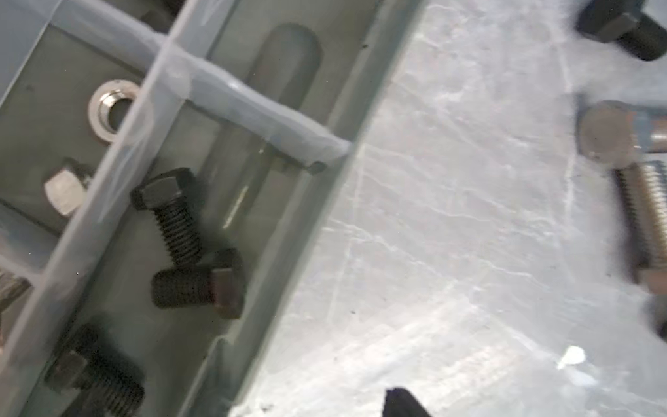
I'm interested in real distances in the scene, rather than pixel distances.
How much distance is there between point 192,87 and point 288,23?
58 mm

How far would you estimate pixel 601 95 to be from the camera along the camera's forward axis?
0.223 metres

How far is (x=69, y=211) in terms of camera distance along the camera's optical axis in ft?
0.456

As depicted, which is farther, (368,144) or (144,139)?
(368,144)

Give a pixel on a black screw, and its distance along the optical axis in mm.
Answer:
(94,378), 148 mm

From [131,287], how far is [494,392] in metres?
0.156

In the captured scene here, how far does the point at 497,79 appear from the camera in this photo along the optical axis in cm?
21.0

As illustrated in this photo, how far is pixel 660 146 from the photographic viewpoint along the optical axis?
0.212 m

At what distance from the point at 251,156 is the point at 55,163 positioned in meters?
0.080

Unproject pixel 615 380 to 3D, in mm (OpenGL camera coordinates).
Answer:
(115, -66, -222)

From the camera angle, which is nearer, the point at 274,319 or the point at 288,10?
the point at 274,319

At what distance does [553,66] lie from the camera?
217 mm

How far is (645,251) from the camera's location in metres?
0.226

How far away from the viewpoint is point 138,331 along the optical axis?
0.168 metres

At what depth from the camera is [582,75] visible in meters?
0.221

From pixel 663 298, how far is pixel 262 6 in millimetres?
210

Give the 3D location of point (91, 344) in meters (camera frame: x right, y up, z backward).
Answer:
(-0.087, -0.046, -0.149)
